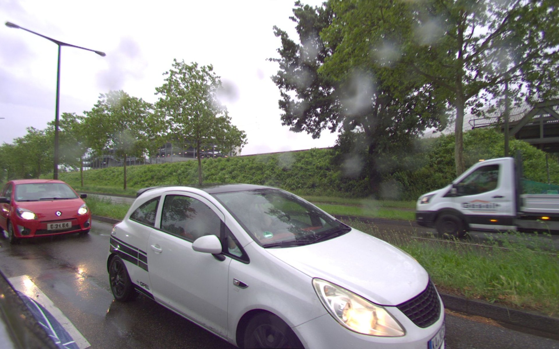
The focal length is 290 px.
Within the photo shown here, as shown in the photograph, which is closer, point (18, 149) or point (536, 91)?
point (536, 91)

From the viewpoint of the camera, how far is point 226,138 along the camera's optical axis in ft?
72.3

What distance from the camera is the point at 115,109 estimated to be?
3229 cm

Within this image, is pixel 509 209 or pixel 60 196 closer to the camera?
pixel 509 209

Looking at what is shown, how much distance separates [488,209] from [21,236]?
1120 cm

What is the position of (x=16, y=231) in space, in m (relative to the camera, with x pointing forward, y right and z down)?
(6.63, -5.91, 1.30)

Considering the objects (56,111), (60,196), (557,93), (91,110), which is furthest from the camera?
(91,110)

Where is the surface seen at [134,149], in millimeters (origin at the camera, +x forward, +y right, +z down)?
(31707, -15328, -2587)

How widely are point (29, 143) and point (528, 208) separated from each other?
7754cm

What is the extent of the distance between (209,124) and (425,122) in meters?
16.7

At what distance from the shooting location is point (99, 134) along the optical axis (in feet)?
104

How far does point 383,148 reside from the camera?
63.6 ft

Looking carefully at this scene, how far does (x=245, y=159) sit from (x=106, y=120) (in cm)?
2004

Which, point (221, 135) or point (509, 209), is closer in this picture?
point (509, 209)

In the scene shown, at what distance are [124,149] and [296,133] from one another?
20.4 meters

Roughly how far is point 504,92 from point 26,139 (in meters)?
80.9

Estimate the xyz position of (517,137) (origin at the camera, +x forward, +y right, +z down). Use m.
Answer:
(26.50, 22.12, -3.24)

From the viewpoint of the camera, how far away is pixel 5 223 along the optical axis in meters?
6.91

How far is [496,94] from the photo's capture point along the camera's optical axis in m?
12.3

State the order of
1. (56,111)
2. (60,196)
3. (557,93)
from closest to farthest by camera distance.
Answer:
1. (60,196)
2. (557,93)
3. (56,111)

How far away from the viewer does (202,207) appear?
4.26 meters

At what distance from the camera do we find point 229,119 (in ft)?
70.4

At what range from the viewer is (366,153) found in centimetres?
2026
